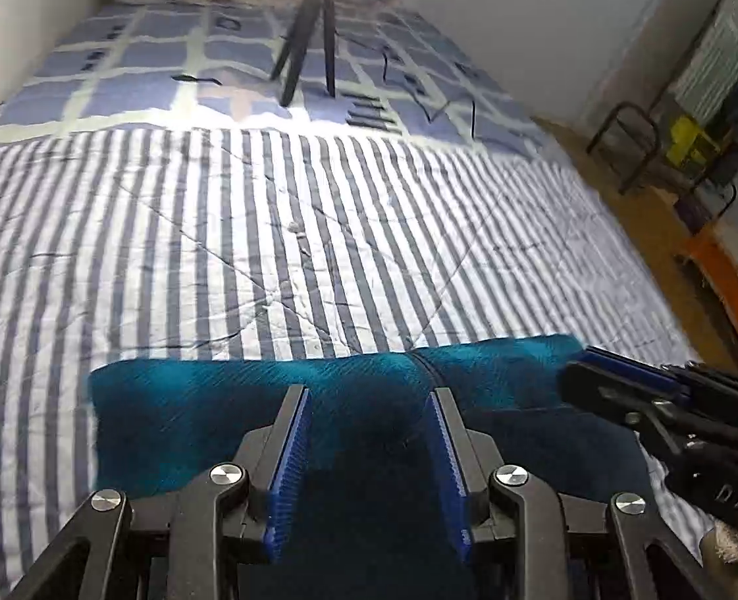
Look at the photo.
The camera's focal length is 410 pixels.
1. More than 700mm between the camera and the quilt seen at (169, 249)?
no
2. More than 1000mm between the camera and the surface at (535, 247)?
no
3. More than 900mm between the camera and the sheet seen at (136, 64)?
no
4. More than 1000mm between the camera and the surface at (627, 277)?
no
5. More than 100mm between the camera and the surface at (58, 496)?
yes
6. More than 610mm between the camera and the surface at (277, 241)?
no
